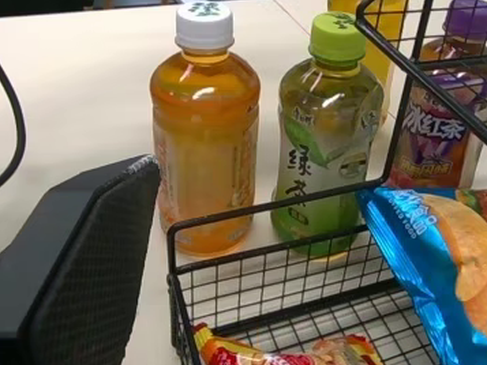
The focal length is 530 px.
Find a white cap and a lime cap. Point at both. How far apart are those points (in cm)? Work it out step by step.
White cap: pixel (205, 23), depth ≈ 26.4 cm
Lime cap: pixel (337, 41), depth ≈ 27.3 cm
Difference in the image plane ≈ 6.7 cm
Depth difference = 27.3 - 26.4 = 0.9 cm
Total distance = √(difference in the image plane² + depth difference²) = √(6.7² + 0.9²) = 6.8 cm
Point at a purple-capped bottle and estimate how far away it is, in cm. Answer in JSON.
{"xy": [438, 147], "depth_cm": 34.0}
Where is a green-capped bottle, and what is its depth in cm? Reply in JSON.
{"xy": [332, 98], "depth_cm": 28.5}
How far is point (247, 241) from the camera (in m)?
0.348
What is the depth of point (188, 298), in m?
0.303
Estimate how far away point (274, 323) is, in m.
0.297
